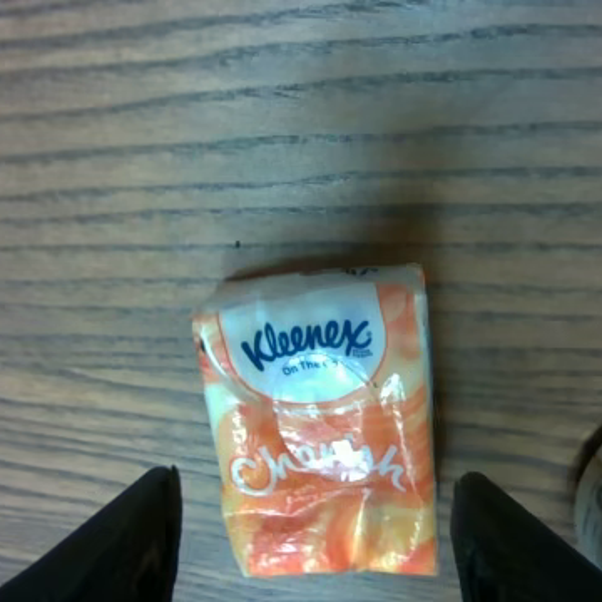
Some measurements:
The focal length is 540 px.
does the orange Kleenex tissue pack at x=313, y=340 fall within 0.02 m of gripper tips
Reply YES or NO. NO.
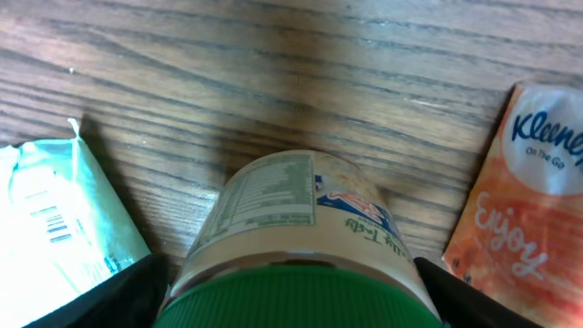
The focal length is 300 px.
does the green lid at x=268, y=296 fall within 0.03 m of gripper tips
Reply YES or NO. NO.
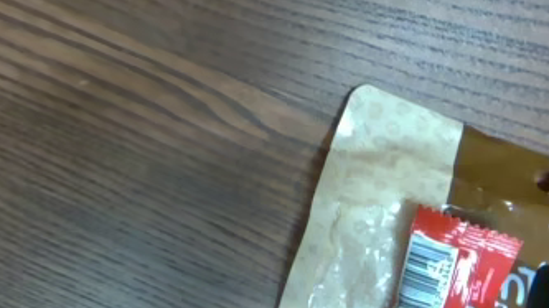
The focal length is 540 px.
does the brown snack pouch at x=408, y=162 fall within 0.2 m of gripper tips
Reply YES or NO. YES.
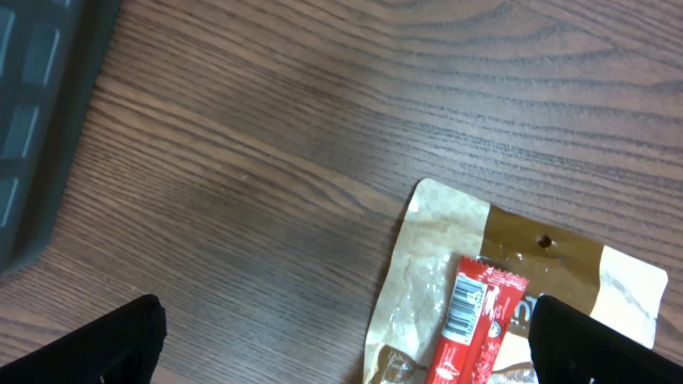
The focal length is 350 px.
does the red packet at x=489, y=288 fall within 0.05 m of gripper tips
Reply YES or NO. NO.
